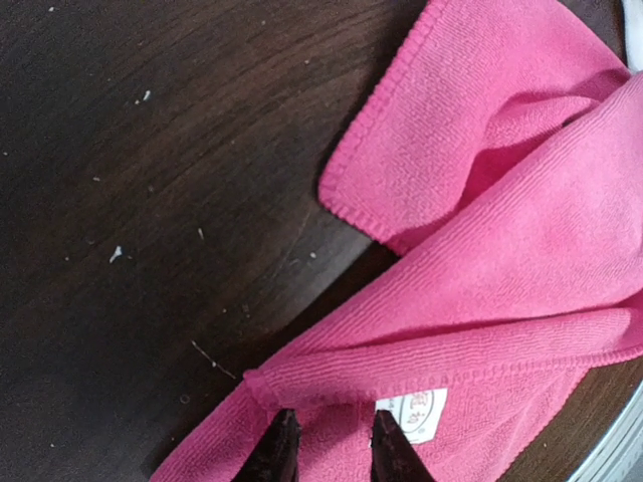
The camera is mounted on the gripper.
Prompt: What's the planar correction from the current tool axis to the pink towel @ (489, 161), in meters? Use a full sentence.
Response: The in-plane displacement from the gripper axis to the pink towel @ (489, 161) amounts to 0.054 m to the right and 0.071 m up.

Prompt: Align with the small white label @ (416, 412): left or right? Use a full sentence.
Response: The side of the gripper that the small white label @ (416, 412) is on is the right.

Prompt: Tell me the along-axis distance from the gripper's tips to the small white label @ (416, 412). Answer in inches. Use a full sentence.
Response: Only counting the approach direction, the small white label @ (416, 412) is forward of the fingertip plane by 0.3 in.

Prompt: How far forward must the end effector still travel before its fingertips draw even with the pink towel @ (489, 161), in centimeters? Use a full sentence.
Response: Projected onto the approach axis, the distance from the fingertips to the pink towel @ (489, 161) comes to 4.8 cm.

